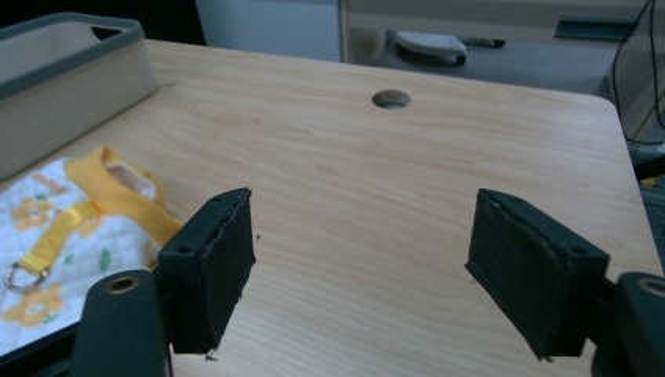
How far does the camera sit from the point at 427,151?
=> 34.7 cm.
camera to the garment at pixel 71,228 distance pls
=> 22.5 cm.
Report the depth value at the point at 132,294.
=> 6.1 cm.
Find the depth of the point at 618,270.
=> 23.6 cm.
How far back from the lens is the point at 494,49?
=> 182.2 cm.
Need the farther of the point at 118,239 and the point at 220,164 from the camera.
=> The point at 220,164.
